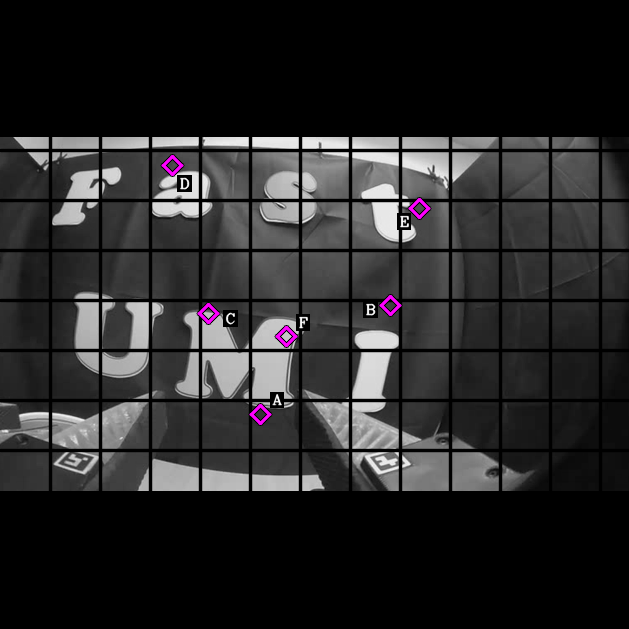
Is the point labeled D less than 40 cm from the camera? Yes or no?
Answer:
no
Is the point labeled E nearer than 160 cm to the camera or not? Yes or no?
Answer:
yes
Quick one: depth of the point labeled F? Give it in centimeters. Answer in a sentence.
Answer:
Its depth is about 94.5 cm.
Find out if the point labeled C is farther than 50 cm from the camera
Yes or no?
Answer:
yes
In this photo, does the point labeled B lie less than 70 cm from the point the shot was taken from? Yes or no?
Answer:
no
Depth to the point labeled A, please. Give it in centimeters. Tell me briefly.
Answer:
Somewhere near 88.9 cm.
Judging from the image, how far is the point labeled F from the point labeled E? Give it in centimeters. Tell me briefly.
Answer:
Straight line: 99.9 cm.
